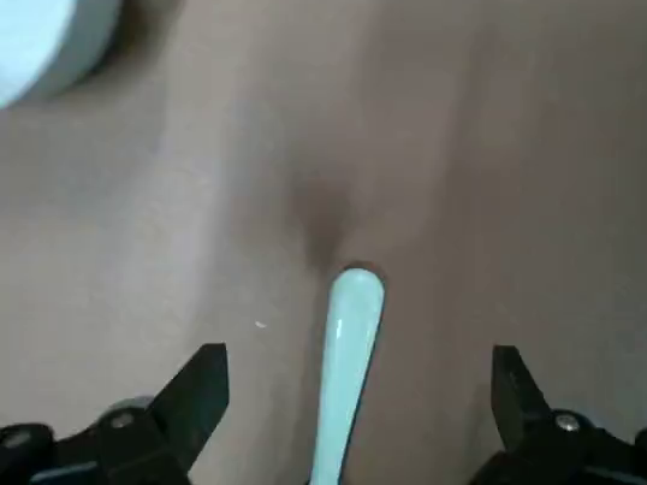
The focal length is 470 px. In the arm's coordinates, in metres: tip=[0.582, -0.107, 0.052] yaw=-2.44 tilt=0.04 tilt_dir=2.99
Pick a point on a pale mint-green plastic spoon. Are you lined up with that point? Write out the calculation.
Pale mint-green plastic spoon: at (356, 299)
Where the gripper would land: (367, 303)
Gap right in the picture ≈ -0.004 m
Gap up in the picture ≈ 0.002 m
Picture right, in the arm's axes = (cos(yaw), sin(yaw)) = (cos(-2.44), sin(-2.44)) = (-0.764, -0.645)
Picture up, in the arm's axes = (-sin(yaw), cos(yaw)) = (0.645, -0.764)
Move = gap right × picture right + gap up × picture up = -0.004 × (-0.764, -0.645) + 0.002 × (0.645, -0.764) = (0.004, 0.001) m
Target = tip + move = (0.582, -0.107) + (0.004, 0.001) = (0.586, -0.106) m
Distance to move = √(0.004² + 0.001²) = 0.004 m
Lined up (within 0.02 m)? 0.004 < 0.02, so yes
